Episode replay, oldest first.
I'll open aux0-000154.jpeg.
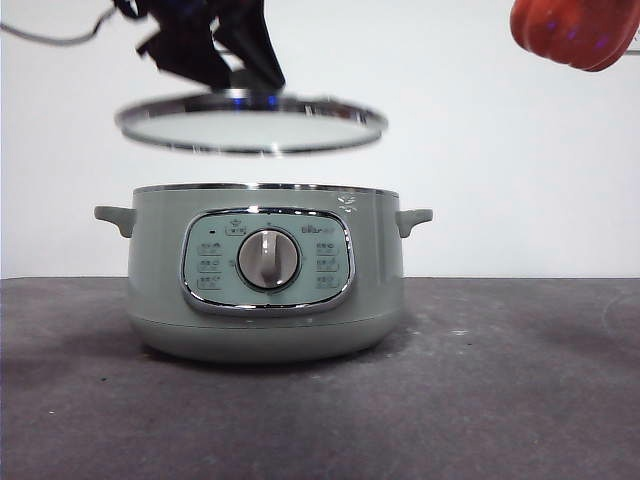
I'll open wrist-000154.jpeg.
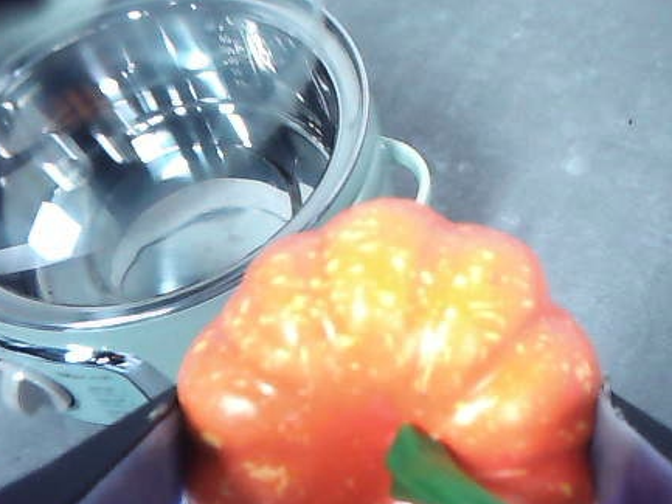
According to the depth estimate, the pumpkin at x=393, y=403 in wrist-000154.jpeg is 4.3 inches from the camera.
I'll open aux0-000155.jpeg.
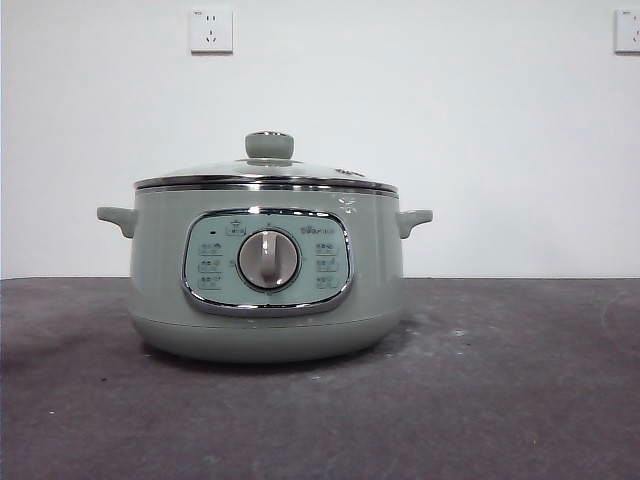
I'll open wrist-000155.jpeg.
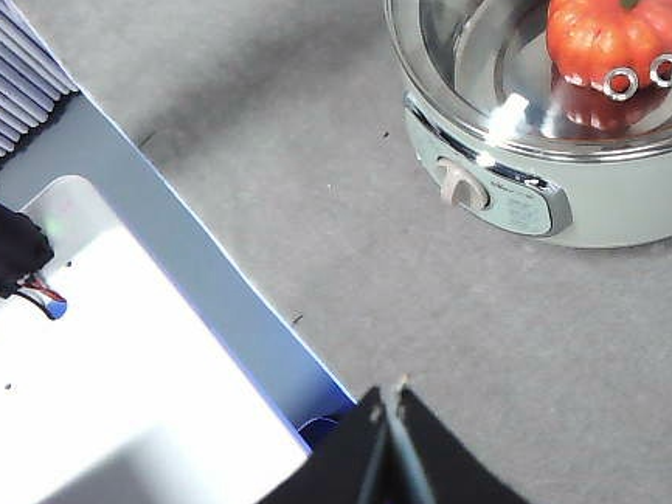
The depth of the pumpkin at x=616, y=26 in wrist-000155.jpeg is 15.1 inches.
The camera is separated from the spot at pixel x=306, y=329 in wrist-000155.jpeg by 19.6 inches.
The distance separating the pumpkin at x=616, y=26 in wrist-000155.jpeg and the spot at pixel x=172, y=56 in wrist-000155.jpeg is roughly 15.5 inches.
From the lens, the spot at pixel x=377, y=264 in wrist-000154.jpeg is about 4.6 inches away.
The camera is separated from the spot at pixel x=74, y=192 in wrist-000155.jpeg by 23.7 inches.
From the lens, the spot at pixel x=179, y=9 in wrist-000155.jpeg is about 25.7 inches away.
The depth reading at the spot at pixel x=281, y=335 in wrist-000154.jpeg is 4.4 inches.
